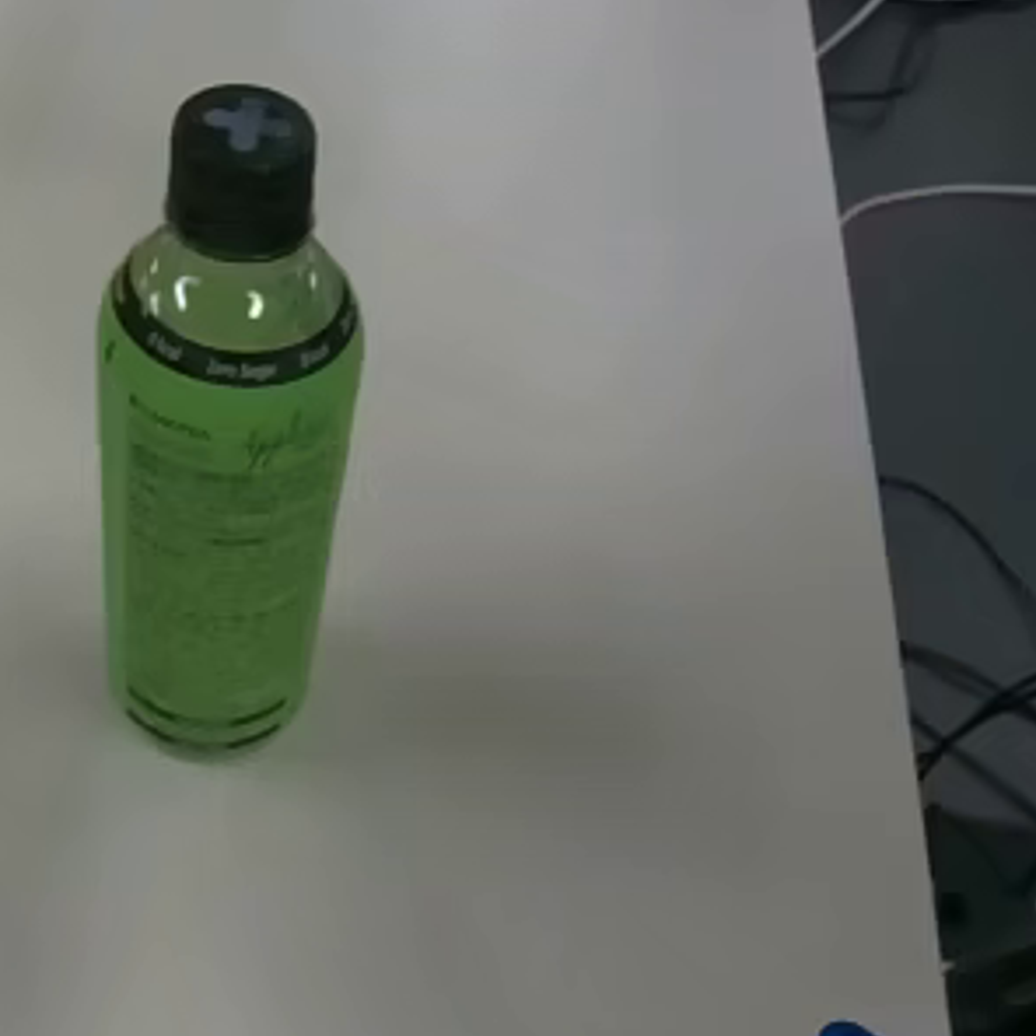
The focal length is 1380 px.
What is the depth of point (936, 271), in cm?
186.2
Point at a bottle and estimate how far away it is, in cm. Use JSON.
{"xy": [229, 369], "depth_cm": 29.9}
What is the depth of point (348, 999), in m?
0.39
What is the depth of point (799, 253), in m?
0.60
